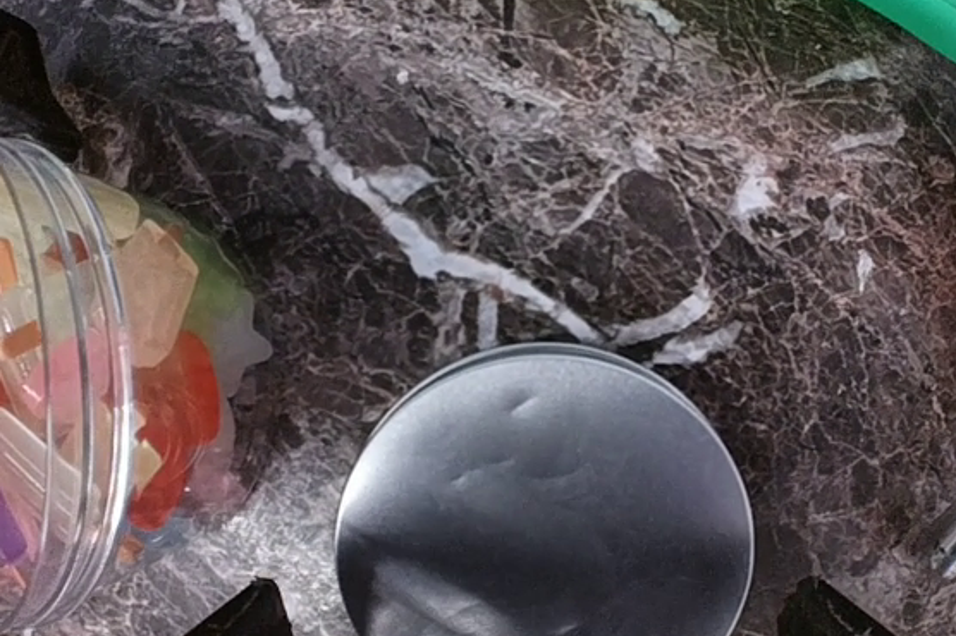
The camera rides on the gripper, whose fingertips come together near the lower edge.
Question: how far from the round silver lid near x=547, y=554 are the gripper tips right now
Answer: 0.6 inches, roughly.

